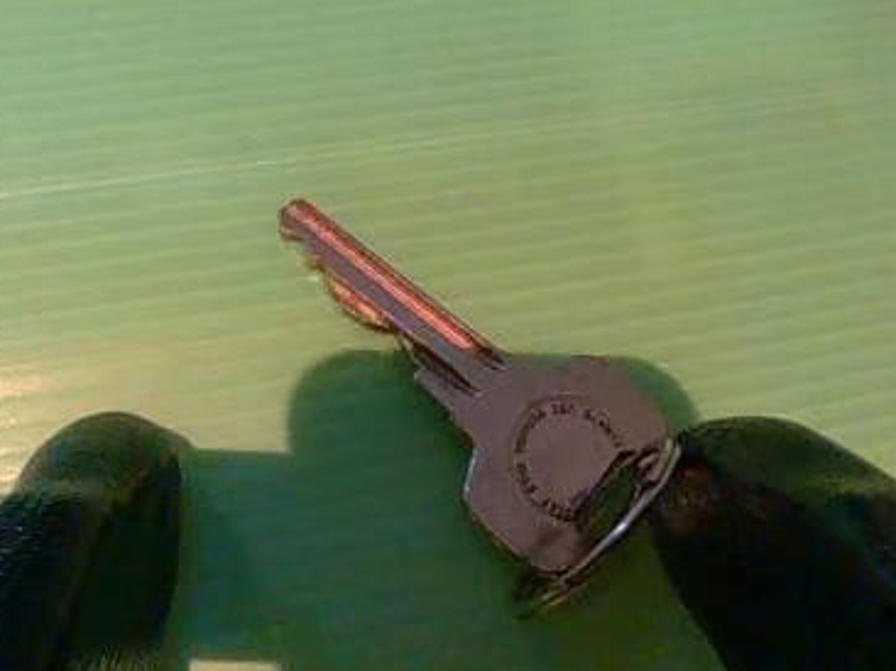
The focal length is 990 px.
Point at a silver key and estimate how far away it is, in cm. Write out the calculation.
Position in the image: (576, 451)
Edges: (307, 202), (631, 525)
Size in the image = √((631 − 307)² + (525 − 202)²) = 457 px
Real size ≈ 5.3 cm
Distance = focal length × real size / size in the image = 990 × 5.3 / 457 = 11.5 cm
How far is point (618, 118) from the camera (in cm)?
13.4
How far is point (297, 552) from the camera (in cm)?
10.9
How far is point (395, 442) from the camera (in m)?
0.12
